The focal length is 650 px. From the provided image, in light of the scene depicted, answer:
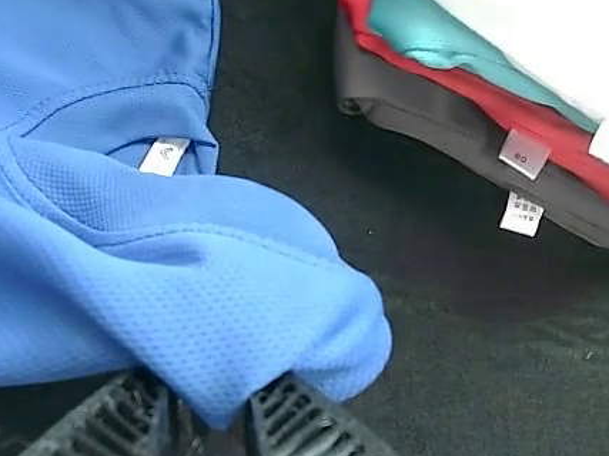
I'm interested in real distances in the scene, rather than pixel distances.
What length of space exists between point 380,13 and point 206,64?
6.4 centimetres

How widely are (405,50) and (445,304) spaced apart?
0.317 ft

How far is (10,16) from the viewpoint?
0.677ft

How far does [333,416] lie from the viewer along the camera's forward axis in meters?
0.105

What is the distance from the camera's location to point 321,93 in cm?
25.5

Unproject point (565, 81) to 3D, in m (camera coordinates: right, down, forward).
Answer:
(0.075, -0.042, 0.198)

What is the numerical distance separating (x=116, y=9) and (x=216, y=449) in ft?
0.506

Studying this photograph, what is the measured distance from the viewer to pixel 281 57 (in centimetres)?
25.3

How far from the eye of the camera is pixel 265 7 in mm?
255

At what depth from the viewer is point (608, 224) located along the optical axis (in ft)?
0.841

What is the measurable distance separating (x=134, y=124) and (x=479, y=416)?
0.536 feet

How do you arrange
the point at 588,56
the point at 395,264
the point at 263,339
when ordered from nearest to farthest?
1. the point at 263,339
2. the point at 588,56
3. the point at 395,264

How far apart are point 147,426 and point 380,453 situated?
0.037 meters

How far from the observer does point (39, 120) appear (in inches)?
7.64

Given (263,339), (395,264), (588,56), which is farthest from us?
(395,264)

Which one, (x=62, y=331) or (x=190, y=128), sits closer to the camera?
(x=62, y=331)

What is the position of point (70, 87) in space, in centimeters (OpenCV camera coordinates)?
(-7.5, -4.5, 20.3)

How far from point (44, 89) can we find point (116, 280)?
0.360 feet

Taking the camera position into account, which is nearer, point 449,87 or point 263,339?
point 263,339

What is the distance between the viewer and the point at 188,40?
0.234 m

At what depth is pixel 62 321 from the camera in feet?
0.400

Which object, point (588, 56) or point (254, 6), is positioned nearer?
point (588, 56)

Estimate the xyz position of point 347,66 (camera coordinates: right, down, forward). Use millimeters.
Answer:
(15, -57, 235)
